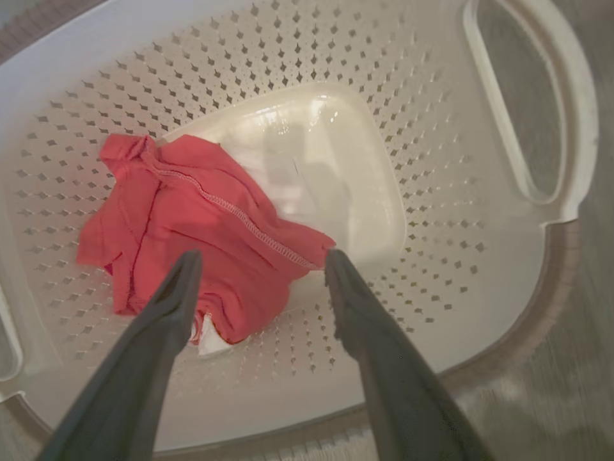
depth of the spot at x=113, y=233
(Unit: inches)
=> 9.8 inches
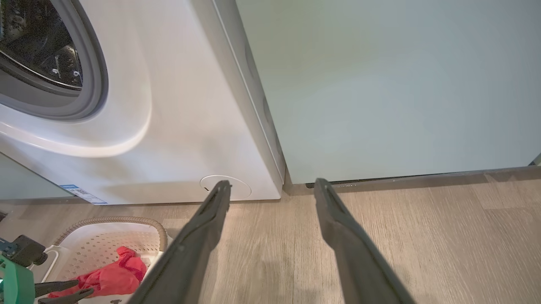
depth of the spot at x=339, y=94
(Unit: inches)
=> 9.8 inches
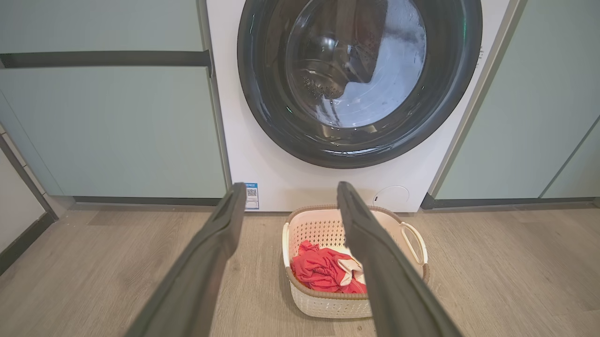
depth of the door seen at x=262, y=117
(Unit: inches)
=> 20.9 inches
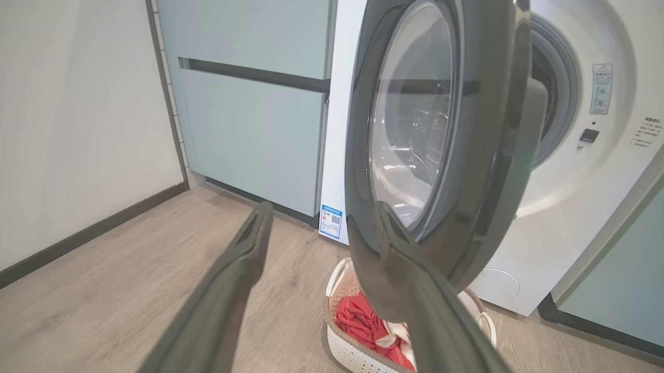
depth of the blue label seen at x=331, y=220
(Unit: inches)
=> 30.8 inches
